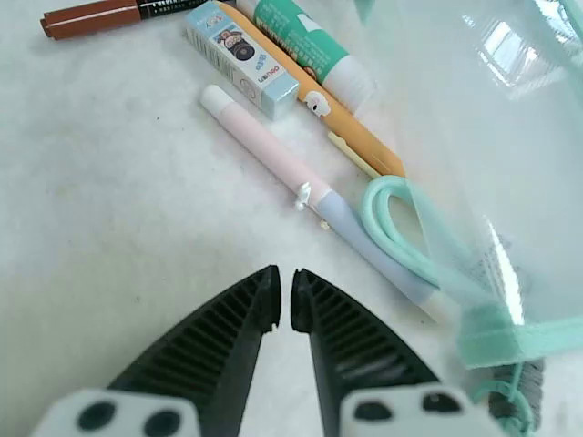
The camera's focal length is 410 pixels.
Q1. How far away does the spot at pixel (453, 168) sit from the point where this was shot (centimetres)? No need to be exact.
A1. 20cm or so.

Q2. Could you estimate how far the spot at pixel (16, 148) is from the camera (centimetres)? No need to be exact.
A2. Looks like 17cm.

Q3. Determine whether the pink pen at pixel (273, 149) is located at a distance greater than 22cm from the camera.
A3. No

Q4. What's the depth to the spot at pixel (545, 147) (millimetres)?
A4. The spot at pixel (545, 147) sits about 207mm away.

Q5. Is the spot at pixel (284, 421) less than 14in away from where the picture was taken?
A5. Yes

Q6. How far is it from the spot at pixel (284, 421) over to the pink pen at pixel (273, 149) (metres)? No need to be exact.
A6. About 0.11m, straight-line.

